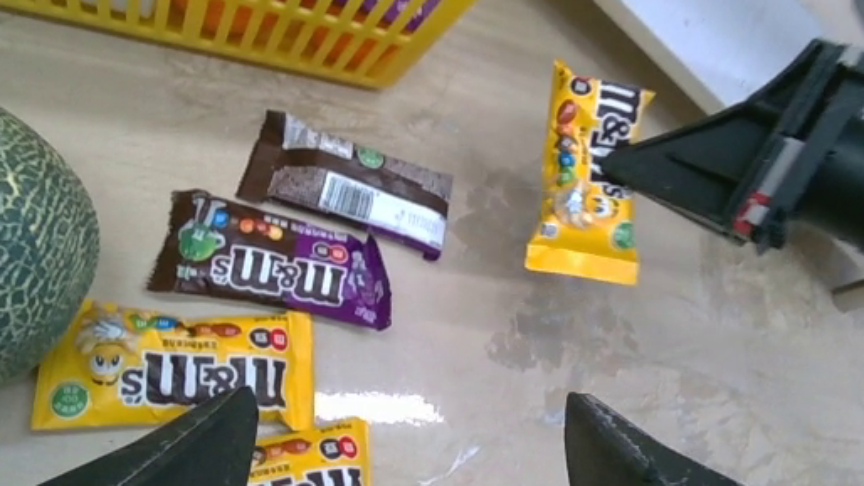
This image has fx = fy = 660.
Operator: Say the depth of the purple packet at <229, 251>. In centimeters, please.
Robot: 34.8cm, roughly.
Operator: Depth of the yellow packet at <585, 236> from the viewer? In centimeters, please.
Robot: 35.4cm, roughly.
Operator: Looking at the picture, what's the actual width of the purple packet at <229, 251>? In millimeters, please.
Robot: Somewhere near 52mm.
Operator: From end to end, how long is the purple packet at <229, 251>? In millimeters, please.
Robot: 122mm end to end.
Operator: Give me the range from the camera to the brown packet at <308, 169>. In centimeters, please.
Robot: 38.3cm or so.
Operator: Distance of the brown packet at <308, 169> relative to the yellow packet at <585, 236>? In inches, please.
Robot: About 6.4in apart.
